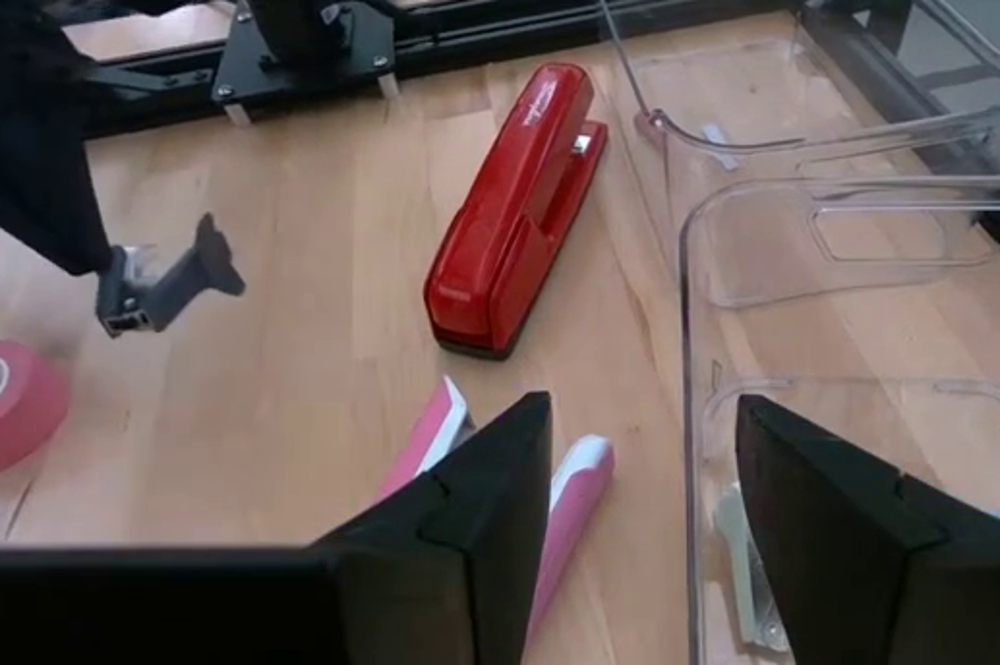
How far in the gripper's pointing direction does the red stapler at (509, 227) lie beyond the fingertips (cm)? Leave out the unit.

18.9

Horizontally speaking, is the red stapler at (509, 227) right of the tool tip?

No.

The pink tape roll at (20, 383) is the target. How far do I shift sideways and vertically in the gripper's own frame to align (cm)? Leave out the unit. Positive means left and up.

26.9, -7.2

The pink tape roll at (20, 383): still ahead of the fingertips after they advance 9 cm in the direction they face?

Yes.

